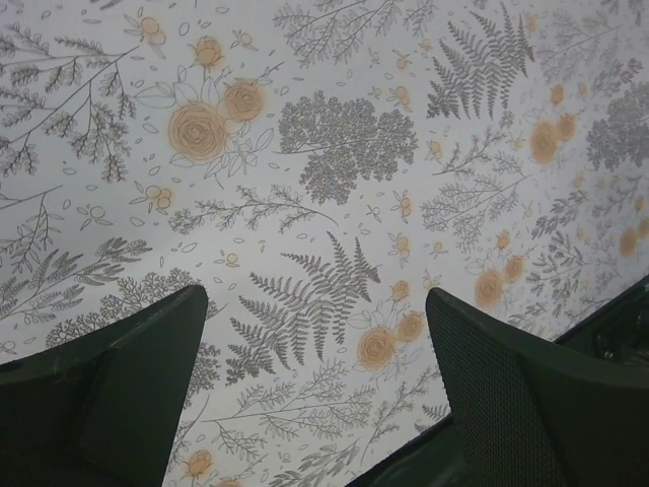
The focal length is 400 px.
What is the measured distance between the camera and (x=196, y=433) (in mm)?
301

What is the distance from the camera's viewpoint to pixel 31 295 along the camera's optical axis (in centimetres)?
24.5

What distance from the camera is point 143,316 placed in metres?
0.11

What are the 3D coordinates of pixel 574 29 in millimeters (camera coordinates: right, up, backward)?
(283, 238, -431)

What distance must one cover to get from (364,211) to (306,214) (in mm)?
54

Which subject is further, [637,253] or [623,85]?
[637,253]

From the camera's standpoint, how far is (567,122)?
443mm

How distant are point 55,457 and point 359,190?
294 millimetres

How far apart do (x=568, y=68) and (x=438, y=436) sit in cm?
42.4

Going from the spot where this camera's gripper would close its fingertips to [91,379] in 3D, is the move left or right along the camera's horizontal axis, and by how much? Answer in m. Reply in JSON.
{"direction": "left", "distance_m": 0.042}

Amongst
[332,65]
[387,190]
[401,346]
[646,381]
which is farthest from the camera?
[401,346]

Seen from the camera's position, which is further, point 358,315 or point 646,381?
point 358,315

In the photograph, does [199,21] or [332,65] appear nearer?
[199,21]

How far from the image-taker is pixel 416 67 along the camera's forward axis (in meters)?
0.35

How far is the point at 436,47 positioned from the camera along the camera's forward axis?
1.163ft

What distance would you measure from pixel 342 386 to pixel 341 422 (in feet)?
0.11

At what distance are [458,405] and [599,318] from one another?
1.715ft

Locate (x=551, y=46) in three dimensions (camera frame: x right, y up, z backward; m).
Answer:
(0.249, 0.213, -0.417)

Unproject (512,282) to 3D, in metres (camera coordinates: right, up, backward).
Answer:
(0.215, -0.039, -0.435)

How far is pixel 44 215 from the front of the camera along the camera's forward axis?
0.24m

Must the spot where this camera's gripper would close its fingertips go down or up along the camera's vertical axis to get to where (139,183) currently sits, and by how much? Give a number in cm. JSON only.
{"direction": "up", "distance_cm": 6.1}

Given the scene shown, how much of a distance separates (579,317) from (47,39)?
0.60 m

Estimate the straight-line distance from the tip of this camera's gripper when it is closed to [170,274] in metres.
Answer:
0.17

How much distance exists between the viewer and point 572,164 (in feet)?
1.50

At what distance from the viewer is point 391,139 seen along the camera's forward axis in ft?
1.13

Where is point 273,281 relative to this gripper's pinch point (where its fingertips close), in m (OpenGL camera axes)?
(-0.033, -0.009, -0.164)

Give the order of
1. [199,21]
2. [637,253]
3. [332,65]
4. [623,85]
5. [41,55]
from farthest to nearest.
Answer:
[637,253] → [623,85] → [332,65] → [199,21] → [41,55]
